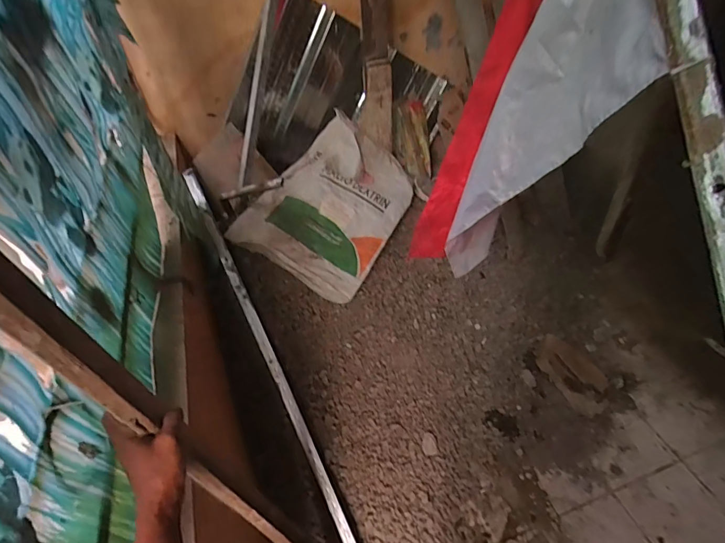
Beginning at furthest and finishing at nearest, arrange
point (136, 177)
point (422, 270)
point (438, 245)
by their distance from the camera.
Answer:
1. point (422, 270)
2. point (136, 177)
3. point (438, 245)

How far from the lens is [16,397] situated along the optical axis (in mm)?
468

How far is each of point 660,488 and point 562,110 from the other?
1.367 m

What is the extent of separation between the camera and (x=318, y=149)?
170.3cm

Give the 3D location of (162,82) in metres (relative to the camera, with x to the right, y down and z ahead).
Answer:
(-0.780, -0.741, 1.611)

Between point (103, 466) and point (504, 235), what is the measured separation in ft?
5.266

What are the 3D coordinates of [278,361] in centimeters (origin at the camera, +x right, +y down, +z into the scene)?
(-26.8, 28.8, 132.0)

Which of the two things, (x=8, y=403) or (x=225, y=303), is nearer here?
(x=8, y=403)

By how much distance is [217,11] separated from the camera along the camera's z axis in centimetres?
148.9

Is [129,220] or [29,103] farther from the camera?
[129,220]

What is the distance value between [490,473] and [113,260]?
1326 mm

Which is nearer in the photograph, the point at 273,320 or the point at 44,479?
the point at 44,479

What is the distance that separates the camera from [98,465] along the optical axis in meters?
0.583

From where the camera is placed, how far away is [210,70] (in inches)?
63.55

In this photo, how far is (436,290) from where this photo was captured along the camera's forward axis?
172.0 centimetres

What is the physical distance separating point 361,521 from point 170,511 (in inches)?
39.24

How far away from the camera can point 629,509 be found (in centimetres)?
132.9

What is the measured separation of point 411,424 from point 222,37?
1.580 metres

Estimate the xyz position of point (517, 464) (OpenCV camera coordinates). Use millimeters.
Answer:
(541, 673, 1438)

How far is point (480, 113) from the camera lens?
0.749 m

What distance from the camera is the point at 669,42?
0.413m

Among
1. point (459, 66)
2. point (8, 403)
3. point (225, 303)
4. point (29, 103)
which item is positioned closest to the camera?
point (8, 403)

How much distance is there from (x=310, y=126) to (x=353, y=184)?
549 mm
